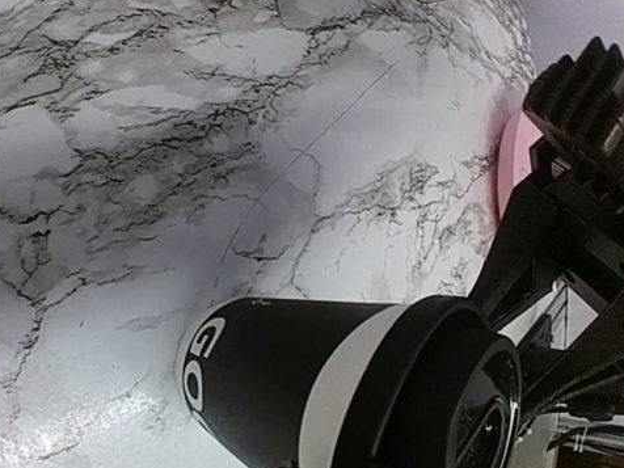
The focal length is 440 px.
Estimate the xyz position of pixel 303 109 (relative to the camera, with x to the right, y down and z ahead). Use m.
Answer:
(-0.005, -0.065, 0.227)

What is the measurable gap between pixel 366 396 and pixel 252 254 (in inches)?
4.75

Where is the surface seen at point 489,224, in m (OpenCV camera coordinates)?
(0.162, -0.009, 0.384)

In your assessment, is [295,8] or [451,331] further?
[295,8]

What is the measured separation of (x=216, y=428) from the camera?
0.15m

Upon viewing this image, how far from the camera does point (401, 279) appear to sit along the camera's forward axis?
28.8 cm

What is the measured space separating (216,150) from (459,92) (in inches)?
9.45

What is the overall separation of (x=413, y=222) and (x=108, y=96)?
21.1 cm

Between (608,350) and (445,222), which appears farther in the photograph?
(445,222)

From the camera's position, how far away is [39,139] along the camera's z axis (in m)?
0.14

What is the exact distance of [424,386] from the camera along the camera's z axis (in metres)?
0.10

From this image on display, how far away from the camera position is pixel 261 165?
210mm

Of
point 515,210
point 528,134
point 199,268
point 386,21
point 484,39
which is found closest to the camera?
point 515,210

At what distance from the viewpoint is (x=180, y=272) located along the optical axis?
0.593 ft

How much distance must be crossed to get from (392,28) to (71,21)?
21.1cm

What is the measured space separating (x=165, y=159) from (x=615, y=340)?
7.15 inches

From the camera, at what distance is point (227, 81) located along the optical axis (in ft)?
0.64

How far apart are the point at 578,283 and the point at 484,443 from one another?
3.99 inches

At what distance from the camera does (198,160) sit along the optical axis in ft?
0.61

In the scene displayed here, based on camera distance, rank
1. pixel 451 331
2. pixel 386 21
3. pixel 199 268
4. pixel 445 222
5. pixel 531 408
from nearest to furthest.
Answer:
pixel 451 331 < pixel 531 408 < pixel 199 268 < pixel 386 21 < pixel 445 222

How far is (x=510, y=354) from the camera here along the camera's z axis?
11.6 centimetres

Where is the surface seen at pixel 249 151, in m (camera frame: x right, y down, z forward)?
(-0.029, -0.039, 0.205)

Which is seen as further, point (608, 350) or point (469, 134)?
point (469, 134)
